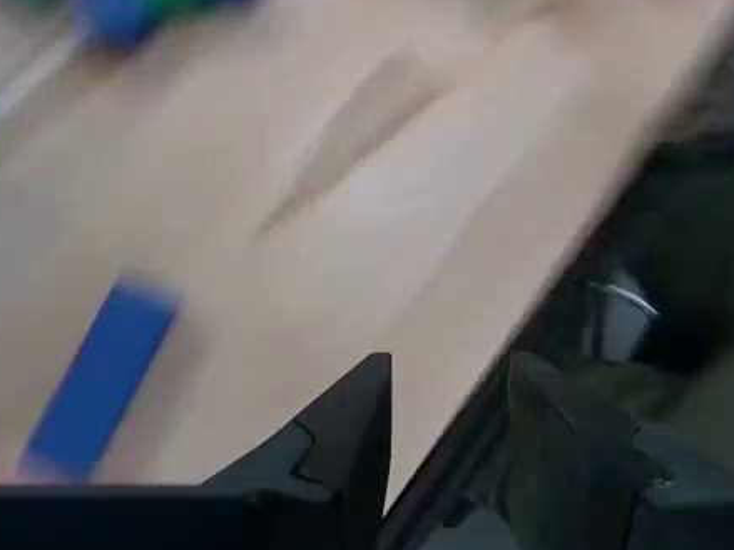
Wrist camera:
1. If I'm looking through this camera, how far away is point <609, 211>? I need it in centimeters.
28.6 cm
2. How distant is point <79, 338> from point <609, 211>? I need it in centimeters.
26.2 cm
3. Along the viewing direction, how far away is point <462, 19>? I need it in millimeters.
276 mm
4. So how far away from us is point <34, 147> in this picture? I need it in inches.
9.0 in
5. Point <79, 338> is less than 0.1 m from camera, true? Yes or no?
No
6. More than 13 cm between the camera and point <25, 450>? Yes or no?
Yes
